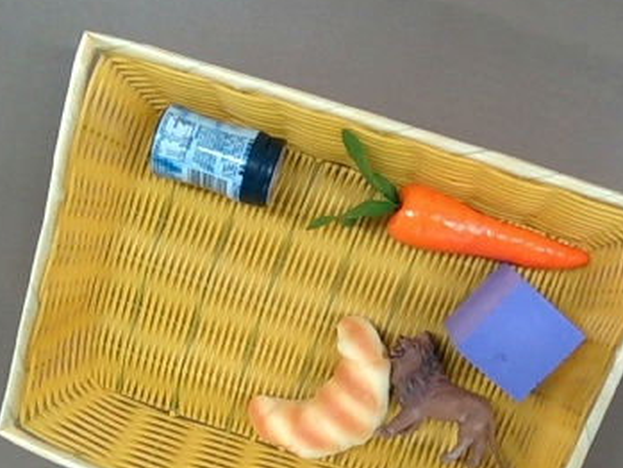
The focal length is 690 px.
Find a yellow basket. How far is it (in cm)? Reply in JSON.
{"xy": [177, 302], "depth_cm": 51.0}
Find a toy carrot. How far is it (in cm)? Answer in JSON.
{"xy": [432, 220], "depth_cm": 45.4}
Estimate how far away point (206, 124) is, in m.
0.438
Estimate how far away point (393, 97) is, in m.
0.476
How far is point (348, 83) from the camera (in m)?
0.475
